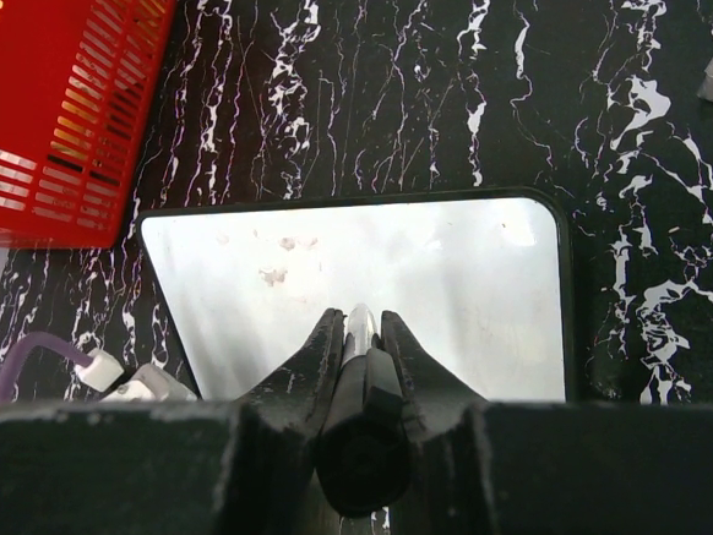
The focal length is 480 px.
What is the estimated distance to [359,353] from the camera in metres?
0.12

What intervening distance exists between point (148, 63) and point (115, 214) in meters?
0.21

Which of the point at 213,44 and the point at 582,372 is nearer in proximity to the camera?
the point at 582,372

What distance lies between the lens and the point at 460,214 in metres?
0.24

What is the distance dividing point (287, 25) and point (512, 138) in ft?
1.03

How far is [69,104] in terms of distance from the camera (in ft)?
1.74

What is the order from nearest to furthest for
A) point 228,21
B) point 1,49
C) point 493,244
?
1. point 493,244
2. point 1,49
3. point 228,21

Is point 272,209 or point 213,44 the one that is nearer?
point 272,209

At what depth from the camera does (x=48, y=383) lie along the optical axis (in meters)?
0.60

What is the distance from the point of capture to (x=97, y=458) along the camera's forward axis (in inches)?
1.27

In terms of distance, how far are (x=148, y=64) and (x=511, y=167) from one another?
0.50 m

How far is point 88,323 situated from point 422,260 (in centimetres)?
49.9

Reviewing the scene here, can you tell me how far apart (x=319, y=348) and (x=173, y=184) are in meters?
0.51

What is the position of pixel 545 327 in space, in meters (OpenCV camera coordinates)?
(0.097, 0.031, 0.243)

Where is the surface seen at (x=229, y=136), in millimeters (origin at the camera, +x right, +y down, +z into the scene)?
(-144, -149, 546)

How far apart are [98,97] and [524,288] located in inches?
21.45

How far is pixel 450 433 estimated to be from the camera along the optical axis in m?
0.04

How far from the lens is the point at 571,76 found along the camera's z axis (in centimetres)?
36.3

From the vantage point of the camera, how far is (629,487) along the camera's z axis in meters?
0.03

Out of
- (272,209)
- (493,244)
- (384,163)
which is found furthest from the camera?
(384,163)

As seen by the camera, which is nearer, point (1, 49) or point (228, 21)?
point (1, 49)

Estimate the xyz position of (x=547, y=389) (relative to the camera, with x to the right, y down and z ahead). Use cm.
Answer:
(10.3, 6.6, 25.7)

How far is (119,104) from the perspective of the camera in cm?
58.8
